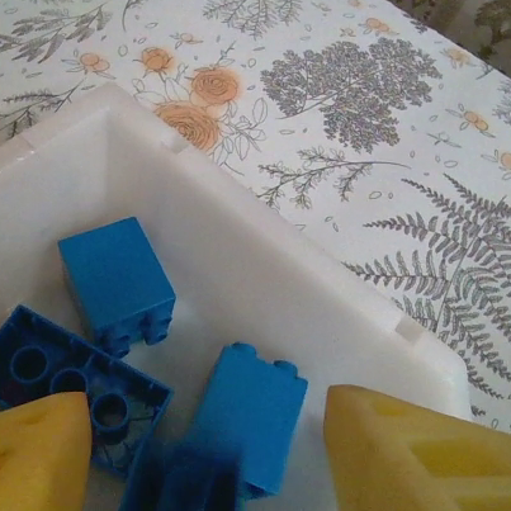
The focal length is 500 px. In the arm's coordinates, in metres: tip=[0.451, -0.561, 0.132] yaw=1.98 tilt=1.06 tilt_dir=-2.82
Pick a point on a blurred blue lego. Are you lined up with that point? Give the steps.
Blurred blue lego: at (175, 492)
Going straight down, the gripper lands at: (174, 467)
Offset right in the picture ≈ 0.000 m
Offset up in the picture ≈ -0.007 m
Picture right, in the arm's axes = (cos(yaw), sin(yaw)) = (cos(1.98), sin(1.98)) = (-0.398, 0.917)
Picture up, in the arm's axes = (-sin(yaw), cos(yaw)) = (-0.917, -0.398)
Move = offset right · picture right + offset up · picture up = 0.000 · (-0.398, 0.917) + (-0.007) · (-0.917, -0.398) = (0.006, 0.003) m
New position = tip + move = (0.451, -0.561) + (0.006, 0.003) = (0.457, -0.558) m
Length of the move = √(0.006² + 0.003²) = 0.007 m
Lined up (within 0.02 m)? 0.007 < 0.02, so yes
